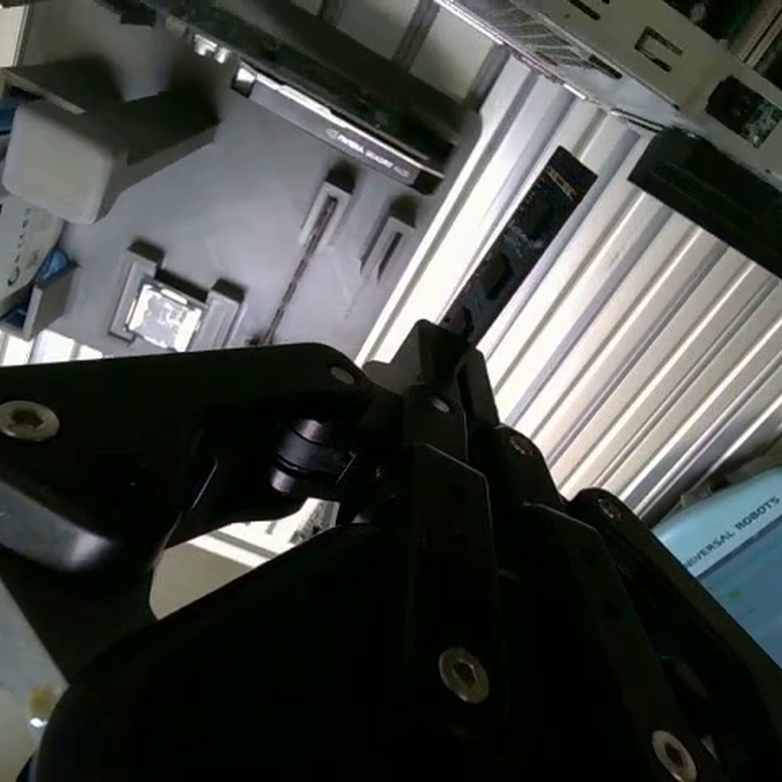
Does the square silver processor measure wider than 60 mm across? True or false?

False

